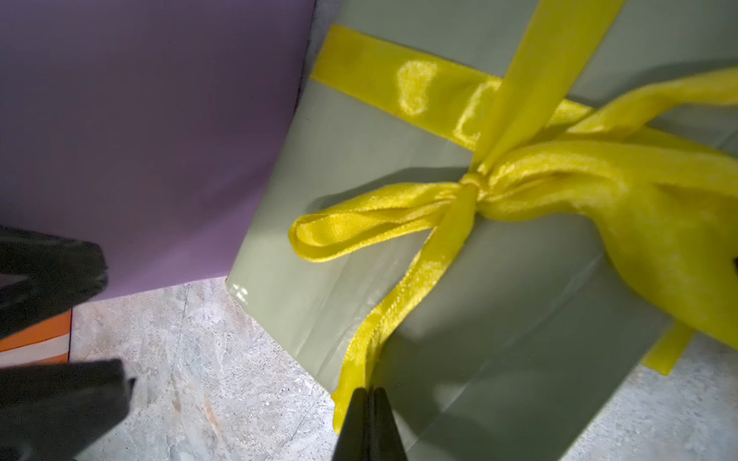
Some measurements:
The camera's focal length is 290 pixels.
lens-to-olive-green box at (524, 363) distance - 0.085 m
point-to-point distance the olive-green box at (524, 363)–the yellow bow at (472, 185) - 0.051 m
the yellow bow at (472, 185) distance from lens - 0.089 m
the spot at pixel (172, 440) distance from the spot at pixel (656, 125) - 0.345 m
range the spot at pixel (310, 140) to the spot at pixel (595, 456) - 0.179 m
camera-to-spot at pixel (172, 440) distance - 0.238 m
